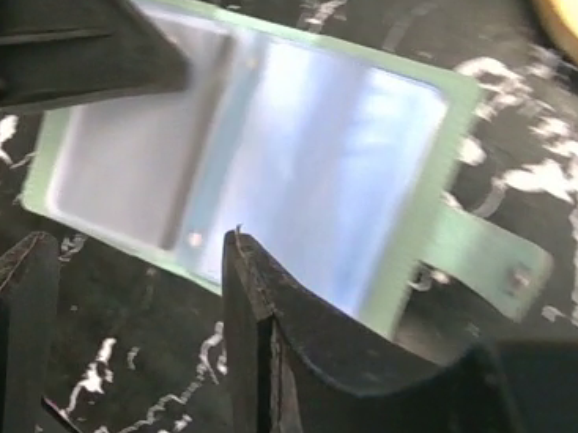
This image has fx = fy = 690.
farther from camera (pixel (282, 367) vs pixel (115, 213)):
pixel (115, 213)
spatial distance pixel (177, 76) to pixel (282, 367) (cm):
18.5
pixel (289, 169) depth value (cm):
25.0
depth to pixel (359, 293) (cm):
24.8
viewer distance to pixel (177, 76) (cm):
24.4
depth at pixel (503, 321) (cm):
24.4
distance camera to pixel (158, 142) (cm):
26.0
